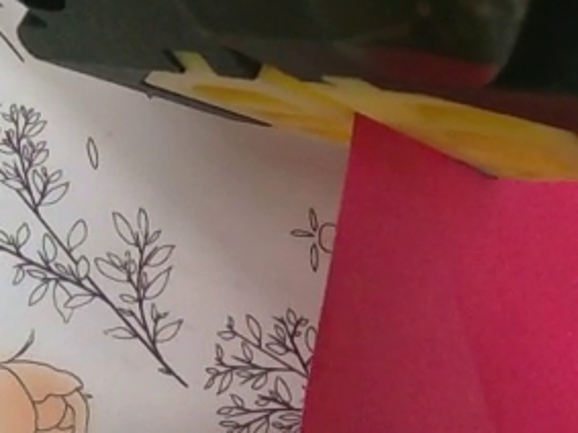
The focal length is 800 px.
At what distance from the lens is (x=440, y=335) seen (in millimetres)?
118

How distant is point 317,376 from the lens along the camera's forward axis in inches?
4.11

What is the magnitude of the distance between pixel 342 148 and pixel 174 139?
31mm

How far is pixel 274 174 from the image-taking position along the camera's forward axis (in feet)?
0.470

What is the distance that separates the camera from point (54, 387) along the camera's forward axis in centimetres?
12.3

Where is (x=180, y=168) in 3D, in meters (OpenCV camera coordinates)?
(-0.019, -0.008, 0.140)

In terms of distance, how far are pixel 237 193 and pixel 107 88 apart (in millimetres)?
30

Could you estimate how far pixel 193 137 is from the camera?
0.142 metres

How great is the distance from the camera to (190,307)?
0.131m

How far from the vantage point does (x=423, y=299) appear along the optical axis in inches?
4.54

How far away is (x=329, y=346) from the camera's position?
10.5 cm

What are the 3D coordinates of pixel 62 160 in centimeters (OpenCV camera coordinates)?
(-3.8, -0.9, 13.6)

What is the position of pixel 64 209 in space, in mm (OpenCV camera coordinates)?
(-37, -1, 133)

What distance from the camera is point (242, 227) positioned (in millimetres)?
138

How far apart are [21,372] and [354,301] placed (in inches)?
2.09
